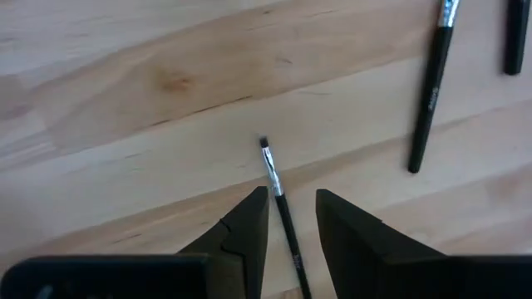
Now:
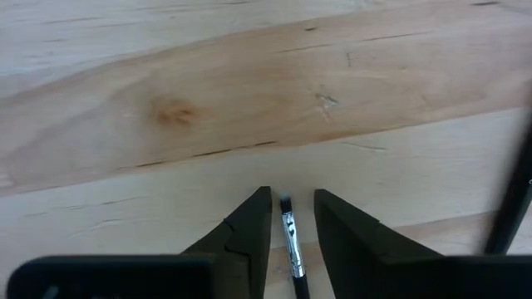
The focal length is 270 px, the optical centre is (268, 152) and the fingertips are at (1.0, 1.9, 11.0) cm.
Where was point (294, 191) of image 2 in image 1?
[270, 133]
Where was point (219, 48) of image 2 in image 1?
[204, 31]
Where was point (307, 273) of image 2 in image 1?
[286, 192]
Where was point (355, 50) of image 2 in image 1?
[300, 24]
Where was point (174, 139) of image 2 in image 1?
[177, 101]
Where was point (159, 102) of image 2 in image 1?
[163, 75]
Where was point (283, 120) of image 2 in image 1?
[254, 79]
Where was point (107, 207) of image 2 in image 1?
[130, 159]
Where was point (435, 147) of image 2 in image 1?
[365, 89]
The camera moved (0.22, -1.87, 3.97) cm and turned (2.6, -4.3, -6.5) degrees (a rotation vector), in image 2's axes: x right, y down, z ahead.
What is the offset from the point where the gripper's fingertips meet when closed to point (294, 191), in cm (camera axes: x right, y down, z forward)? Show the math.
Match in image 1: (270, 133)
Lens distortion: small
Without the rotation = (270, 133) rotated by (-2.6, 4.3, 6.5) degrees = (292, 147)
Disparity in y = 147 - 191 = -44 px
Pixels from centre = 147 - 152 = -5 px
Depth = (focal length × move down - pixels from centre × move ahead) / disparity = (270 × (-1.87) - (-5) × 3.97) / (-44) = (-504.9 - (-19.85)) / (-44) = -485.05 / (-44) = 11.0 cm
Right of the camera = (x - centre x) × depth / focal length = (294 - 268) × 11.0 / 270 = 1.1 cm
Down from the camera = (y - centre y) × depth / focal length = (191 - 152) × 11.0 / 270 = 1.6 cm
From the fingertips = (right, down, depth) - fingertips = (1.1, 1.6, 11.0) - (1.0, 1.9, 11.0) = (0.1, -0.3, 0.0) cm
If I closed now, would that point be between the fingertips? yes
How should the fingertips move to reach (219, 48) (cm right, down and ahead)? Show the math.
Match in image 1: (204, 31)
Lens distortion: small
Without the rotation = (204, 31) rotated by (-2.6, 4.3, 6.5) degrees = (239, 42)
Disparity in x = 239 - 219 = 20 px
Pixels from centre = 239 - 268 = -29 px
Depth = (focal length × move right - pixels from centre × move ahead) / disparity = (270 × 0.22 - (-29) × 3.97) / 20 = (59.4 - (-115.13)) / 20 = 174.53 / 20 = 8.7 cm
Right of the camera = (x - centre x) × depth / focal length = (219 - 268) × 8.7 / 270 = -1.6 cm
Down from the camera = (y - centre y) × depth / focal length = (48 - 152) × 8.7 / 270 = -3.4 cm
From the fingertips = (right, down, depth) - fingertips = (-1.6, -3.4, 8.7) - (1.0, 1.9, 11.0) = (-2.6, -5.3, -2.3) cm
If I closed now, would that point be between the fingertips? no
